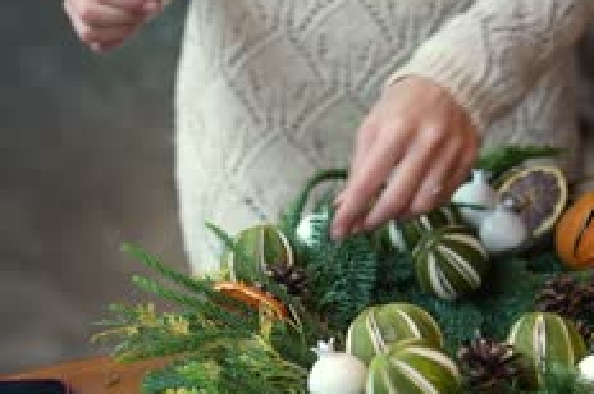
Query: The length of the striped ball ornament @ (390, 328) is what?
Result: It comes to about 0.05 meters.
